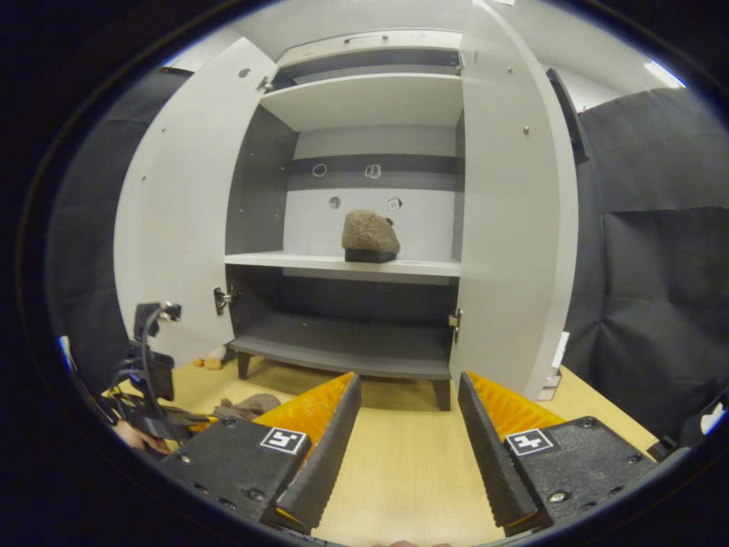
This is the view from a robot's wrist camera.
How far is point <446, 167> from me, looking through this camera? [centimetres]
57.2
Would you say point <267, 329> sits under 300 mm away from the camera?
no
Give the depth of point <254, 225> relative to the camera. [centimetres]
55.7
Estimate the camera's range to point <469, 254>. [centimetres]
30.2
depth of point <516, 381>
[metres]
0.132
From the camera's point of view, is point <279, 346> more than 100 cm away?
no
